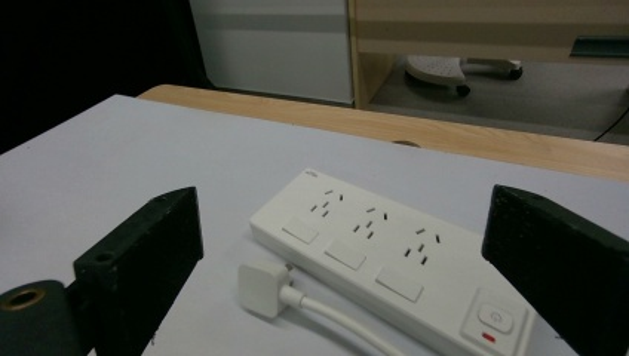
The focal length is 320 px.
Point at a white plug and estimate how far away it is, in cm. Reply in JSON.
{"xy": [263, 289], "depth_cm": 22.6}
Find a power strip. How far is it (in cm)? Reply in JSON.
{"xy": [393, 260], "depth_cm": 23.3}
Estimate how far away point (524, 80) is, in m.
1.745
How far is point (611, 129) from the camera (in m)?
1.344
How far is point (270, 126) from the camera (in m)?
0.449
